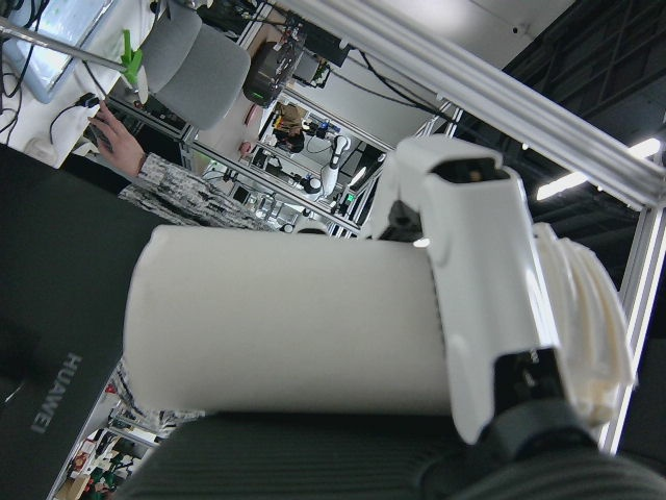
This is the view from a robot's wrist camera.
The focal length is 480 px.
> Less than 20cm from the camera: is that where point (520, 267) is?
Yep
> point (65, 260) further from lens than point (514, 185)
Yep
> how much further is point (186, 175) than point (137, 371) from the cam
About 102.9cm
